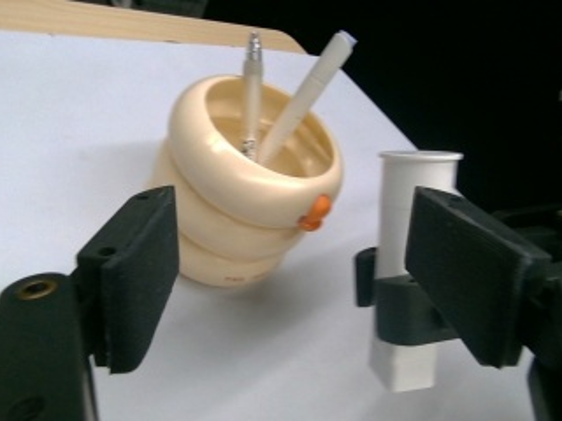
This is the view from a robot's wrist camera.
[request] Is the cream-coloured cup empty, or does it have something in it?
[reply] It has two pens standing in it.
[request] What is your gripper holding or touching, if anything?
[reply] A white tube-like object appears to be against the right finger of the gripper.
[request] Now find how far the holder @ (248, 195) is from the tube @ (394, 221). Report lengths in millimeters. Just the number.
[reply] 65
[request] depth from camera for the holder @ (248, 195)
Report lengths in millimeters. Just the number.
[reply] 174
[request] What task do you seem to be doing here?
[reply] Handling a white tube-like object
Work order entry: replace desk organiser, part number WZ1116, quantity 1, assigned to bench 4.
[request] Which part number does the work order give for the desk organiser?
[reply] WZ1116
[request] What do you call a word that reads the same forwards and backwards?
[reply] A palindrome
[request] Taking 100 mm as the threshold, is the tube @ (394, 221) beyond it from the camera? Yes or no?
[reply] Yes
